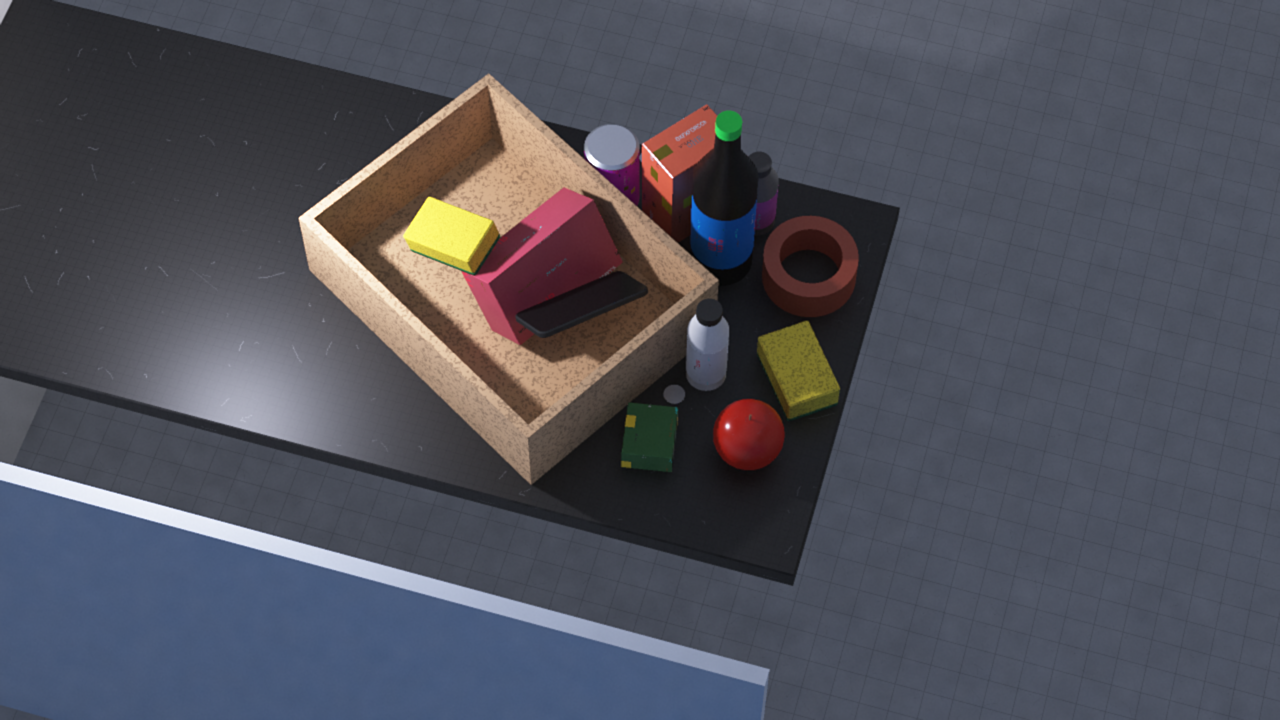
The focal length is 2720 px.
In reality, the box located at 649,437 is 0.06 m wide.
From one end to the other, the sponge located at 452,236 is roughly 0.10 m.
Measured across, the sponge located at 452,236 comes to 0.07 m.
